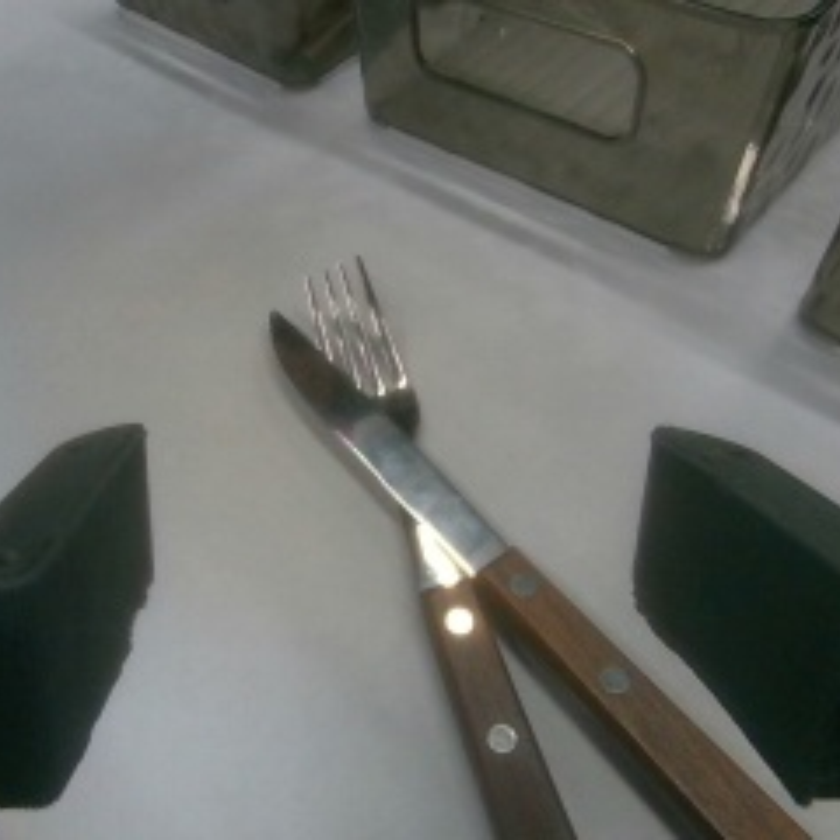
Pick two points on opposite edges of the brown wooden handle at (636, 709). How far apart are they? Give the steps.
Actual size ≈ 1.2 cm
Edges: (613, 733), (656, 691)
Size in pixels = √((656 - 613)² + (733 - 691)²) = 60 px
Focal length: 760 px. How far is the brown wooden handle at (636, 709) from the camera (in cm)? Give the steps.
Distance = focal length × actual size / size in pixels = 760 × 1.2 / 60 = 15.2 cm
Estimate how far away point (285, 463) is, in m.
0.22
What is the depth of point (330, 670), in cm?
18.1
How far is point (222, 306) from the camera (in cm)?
25.8
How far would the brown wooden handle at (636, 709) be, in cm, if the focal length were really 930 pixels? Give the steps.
Distance = focal length × actual size / size in pixels = 930 × 1.2 / 60 = 18.6 cm
